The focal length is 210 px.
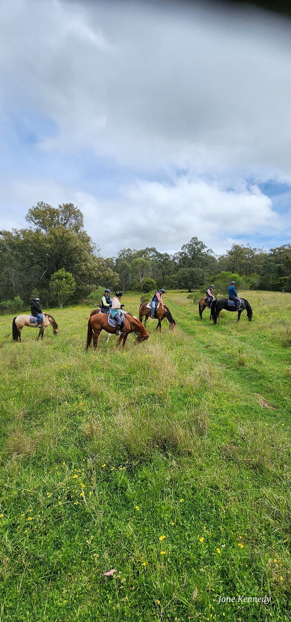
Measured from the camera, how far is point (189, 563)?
76.3 inches

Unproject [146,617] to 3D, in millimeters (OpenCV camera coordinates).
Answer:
(5, 2357, 1638)

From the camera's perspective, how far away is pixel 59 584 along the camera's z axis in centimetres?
185

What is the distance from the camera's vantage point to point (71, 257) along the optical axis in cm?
3778

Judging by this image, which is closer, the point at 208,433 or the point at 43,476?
the point at 43,476

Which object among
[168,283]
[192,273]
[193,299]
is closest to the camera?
[193,299]

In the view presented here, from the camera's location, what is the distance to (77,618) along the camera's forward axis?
166 cm

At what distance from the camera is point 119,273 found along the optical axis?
227ft

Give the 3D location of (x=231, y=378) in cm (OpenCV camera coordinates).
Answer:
(229, 181, 570)

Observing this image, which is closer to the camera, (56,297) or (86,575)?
(86,575)

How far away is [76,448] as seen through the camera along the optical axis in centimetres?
326

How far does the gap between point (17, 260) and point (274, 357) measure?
4198 cm

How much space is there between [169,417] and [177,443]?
0.59 metres

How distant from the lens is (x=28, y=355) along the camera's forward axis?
25.0 ft

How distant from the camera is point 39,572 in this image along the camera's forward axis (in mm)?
1929

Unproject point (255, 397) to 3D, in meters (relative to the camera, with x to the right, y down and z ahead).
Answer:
(2.48, 1.94, 4.80)

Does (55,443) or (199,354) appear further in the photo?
(199,354)

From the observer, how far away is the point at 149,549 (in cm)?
205

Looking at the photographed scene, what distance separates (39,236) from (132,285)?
3505cm

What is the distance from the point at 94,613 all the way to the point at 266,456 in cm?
249

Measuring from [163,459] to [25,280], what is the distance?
49.1 m

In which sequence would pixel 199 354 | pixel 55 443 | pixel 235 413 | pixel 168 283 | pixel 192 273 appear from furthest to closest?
pixel 168 283 > pixel 192 273 > pixel 199 354 > pixel 235 413 > pixel 55 443

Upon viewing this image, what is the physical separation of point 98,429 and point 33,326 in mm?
9690
